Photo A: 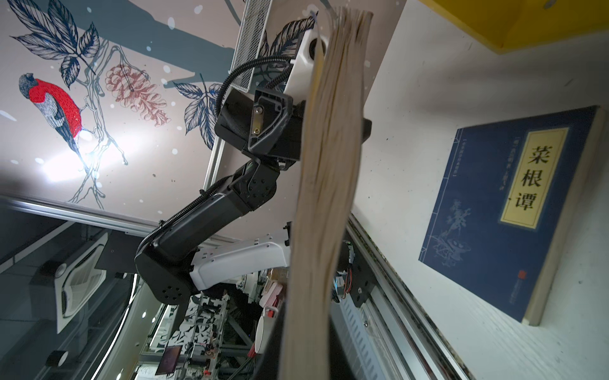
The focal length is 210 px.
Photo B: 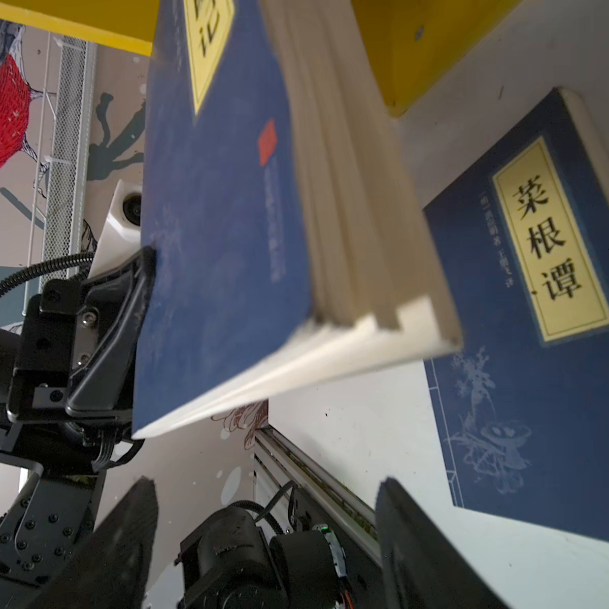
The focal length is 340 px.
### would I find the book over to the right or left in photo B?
right

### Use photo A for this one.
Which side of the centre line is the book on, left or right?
right

